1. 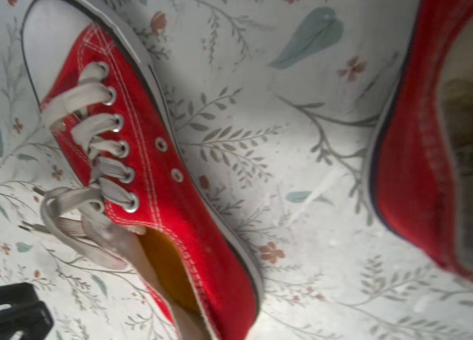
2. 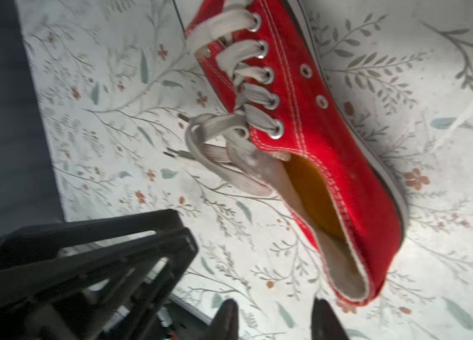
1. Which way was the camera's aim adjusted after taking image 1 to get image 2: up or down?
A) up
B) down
B
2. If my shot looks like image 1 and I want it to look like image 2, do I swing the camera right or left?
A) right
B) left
B
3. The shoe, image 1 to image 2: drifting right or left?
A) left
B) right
B
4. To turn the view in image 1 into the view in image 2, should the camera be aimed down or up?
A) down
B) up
A
